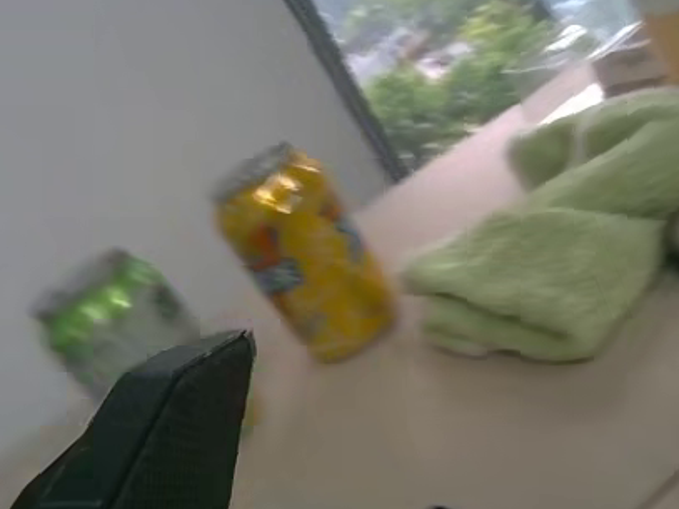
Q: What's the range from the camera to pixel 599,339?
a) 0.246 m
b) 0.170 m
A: a)
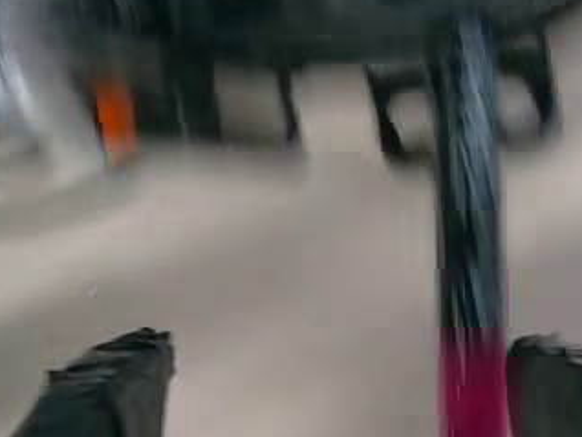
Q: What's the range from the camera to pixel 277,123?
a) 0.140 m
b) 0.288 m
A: a)
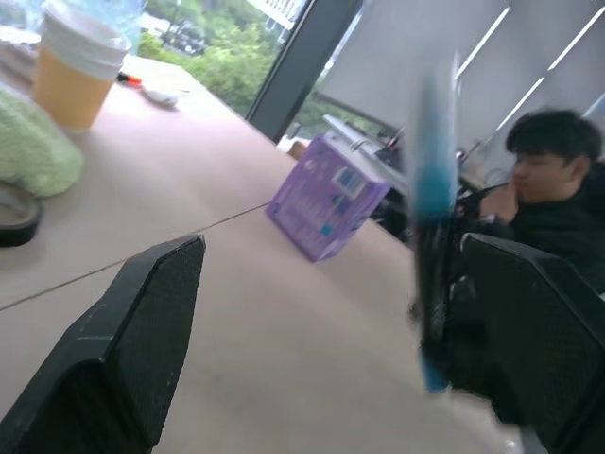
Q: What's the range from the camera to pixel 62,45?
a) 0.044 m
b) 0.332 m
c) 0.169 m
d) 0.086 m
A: b)
